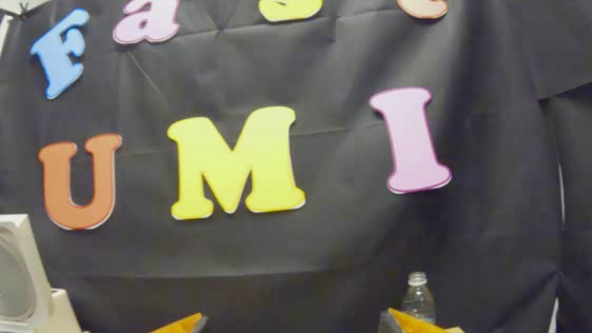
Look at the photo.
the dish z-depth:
not in this picture
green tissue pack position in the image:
not in frame
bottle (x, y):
(418, 297)
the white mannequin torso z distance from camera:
not in the image
